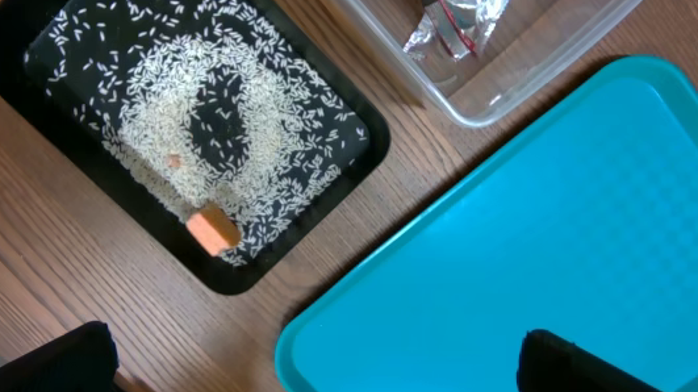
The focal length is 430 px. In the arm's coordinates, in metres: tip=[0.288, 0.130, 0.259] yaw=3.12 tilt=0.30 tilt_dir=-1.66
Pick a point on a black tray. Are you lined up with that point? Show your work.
Black tray: at (2, 36)
Spot straight below the gripper: (310, 186)
Offset right in the picture ≈ -0.228 m
Offset up in the picture ≈ 0.112 m
Picture right, in the arm's axes = (cos(yaw), sin(yaw)) = (cos(3.12), sin(3.12)) = (-1.000, 0.022)
Picture up, in the arm's axes = (-sin(yaw), cos(yaw)) = (-0.022, -1.000)
Move = offset right × picture right + offset up × picture up = -0.228 × (-1.000, 0.022) + 0.112 × (-0.022, -1.000) = (0.226, -0.117) m
Goal = tip + move = (0.288, 0.130) + (0.226, -0.117) = (0.514, 0.013) m
Distance to move = √(0.226² + (-0.117)²) = 0.254 m
Lined up (within 0.02 m)? 0.254 ≥ 0.02, so no
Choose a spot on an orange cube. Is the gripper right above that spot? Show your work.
Orange cube: at (213, 231)
Spot straight below the gripper: (310, 186)
Offset right in the picture ≈ -0.072 m
Offset up in the picture ≈ -0.030 m
Picture right, in the arm's axes = (cos(yaw), sin(yaw)) = (cos(3.12), sin(3.12)) = (-1.000, 0.022)
Picture up, in the arm's axes = (-sin(yaw), cos(yaw)) = (-0.022, -1.000)
Move = offset right × picture right + offset up × picture up = -0.072 × (-1.000, 0.022) + (-0.030) × (-0.022, -1.000) = (0.073, 0.028) m
Goal = tip + move = (0.288, 0.130) + (0.073, 0.028) = (0.361, 0.158) m
Distance to move = √(0.073² + 0.028²) = 0.078 m
Lined up (within 0.02 m)? 0.078 ≥ 0.02, so no
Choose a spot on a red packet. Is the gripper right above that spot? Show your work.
Red packet: at (458, 36)
Spot straight below the gripper: (310, 186)
Offset right in the picture ≈ 0.109 m
Offset up in the picture ≈ 0.117 m
Picture right, in the arm's axes = (cos(yaw), sin(yaw)) = (cos(3.12), sin(3.12)) = (-1.000, 0.022)
Picture up, in the arm's axes = (-sin(yaw), cos(yaw)) = (-0.022, -1.000)
Move = offset right × picture right + offset up × picture up = 0.109 × (-1.000, 0.022) + 0.117 × (-0.022, -1.000) = (-0.112, -0.115) m
Goal = tip + move = (0.288, 0.130) + (-0.112, -0.115) = (0.176, 0.015) m
Distance to move = √((-0.112)² + (-0.115)²) = 0.161 m
Lined up (within 0.02 m)? 0.161 ≥ 0.02, so no
